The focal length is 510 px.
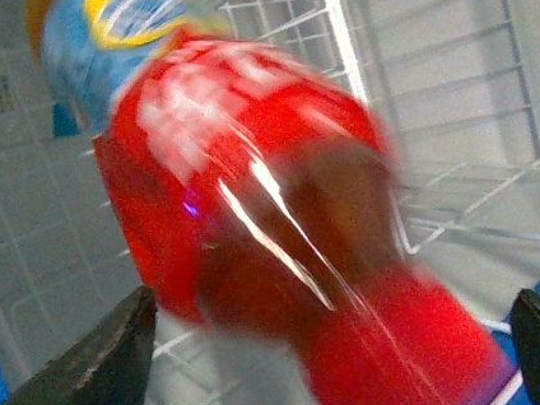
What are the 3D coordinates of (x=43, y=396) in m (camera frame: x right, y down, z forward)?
(-0.032, 0.027, 0.072)

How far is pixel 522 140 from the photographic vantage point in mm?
424

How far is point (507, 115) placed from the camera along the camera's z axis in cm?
42.7

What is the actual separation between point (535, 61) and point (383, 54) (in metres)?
0.138

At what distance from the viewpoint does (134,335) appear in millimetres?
89

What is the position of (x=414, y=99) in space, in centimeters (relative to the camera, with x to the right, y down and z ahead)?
(13.9, -9.8, 47.9)

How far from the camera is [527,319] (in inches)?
3.57

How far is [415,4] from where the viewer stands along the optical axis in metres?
0.445

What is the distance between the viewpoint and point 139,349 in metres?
0.092

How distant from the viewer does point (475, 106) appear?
17.46 inches

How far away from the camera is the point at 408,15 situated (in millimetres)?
453
